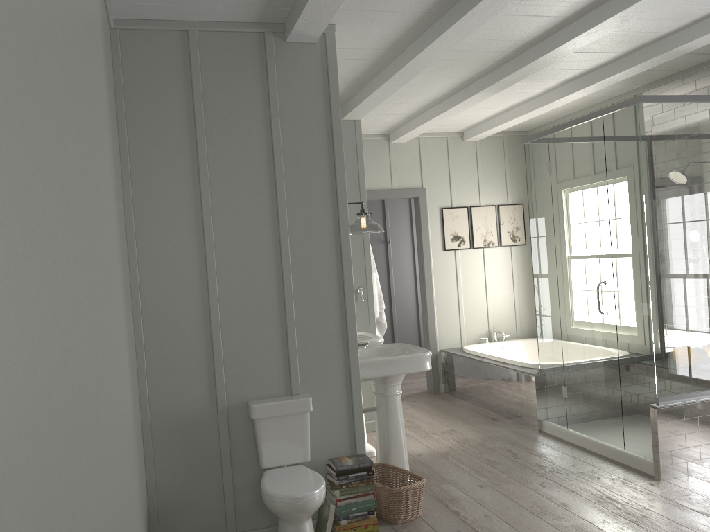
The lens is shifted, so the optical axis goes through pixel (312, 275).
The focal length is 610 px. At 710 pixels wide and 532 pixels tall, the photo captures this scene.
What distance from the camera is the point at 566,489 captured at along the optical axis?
3.72 m

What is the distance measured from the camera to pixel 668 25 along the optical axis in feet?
12.3

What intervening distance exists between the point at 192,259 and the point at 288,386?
85 cm

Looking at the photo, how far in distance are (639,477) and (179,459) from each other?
282 centimetres

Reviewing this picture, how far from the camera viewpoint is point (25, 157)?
2.29 feet

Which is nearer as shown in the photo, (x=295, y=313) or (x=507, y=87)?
(x=295, y=313)

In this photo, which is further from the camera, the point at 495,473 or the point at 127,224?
the point at 495,473

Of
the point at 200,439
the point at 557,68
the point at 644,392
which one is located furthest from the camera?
the point at 557,68

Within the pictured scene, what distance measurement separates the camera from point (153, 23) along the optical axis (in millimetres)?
3118

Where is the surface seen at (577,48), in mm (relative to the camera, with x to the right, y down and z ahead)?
(1636, -1400, 3768)

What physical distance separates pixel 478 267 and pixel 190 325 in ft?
14.1

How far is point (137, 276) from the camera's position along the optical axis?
3107 mm

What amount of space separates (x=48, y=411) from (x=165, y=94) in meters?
2.70

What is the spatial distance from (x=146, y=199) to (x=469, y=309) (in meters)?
4.42

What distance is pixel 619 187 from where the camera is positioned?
3955 millimetres

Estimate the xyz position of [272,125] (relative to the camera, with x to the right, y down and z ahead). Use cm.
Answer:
(-21, -80, 327)

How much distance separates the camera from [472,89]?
474cm

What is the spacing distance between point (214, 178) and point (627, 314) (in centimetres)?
277

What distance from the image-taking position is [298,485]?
2.90m

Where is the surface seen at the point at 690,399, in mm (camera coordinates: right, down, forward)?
(2363, 773, 3825)

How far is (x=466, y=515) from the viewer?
11.4 feet

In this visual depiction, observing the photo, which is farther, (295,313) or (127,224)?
(295,313)

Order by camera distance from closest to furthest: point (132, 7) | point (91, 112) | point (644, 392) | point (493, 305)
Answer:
point (91, 112) < point (132, 7) < point (644, 392) < point (493, 305)
